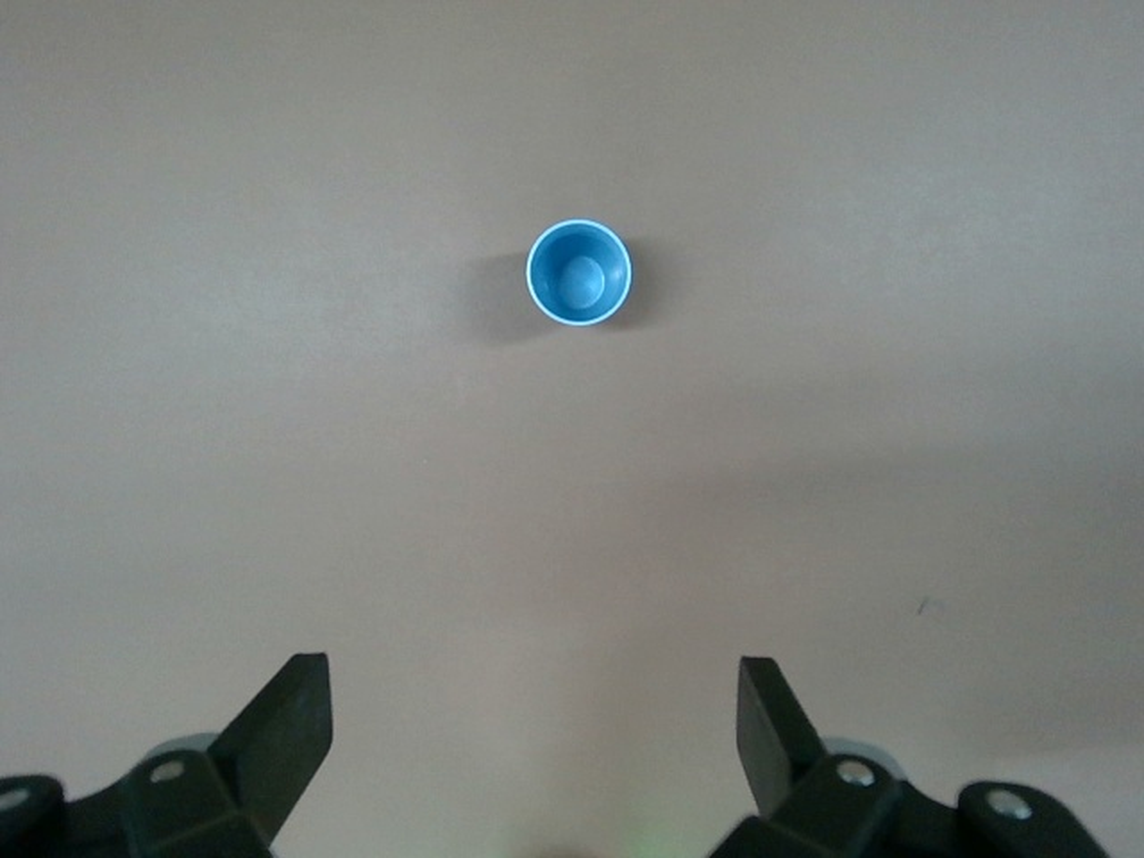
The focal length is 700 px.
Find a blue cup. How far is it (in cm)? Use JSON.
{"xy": [578, 269], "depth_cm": 61.4}
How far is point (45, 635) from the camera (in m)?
0.661
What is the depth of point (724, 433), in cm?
64.3
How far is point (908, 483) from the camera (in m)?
0.653
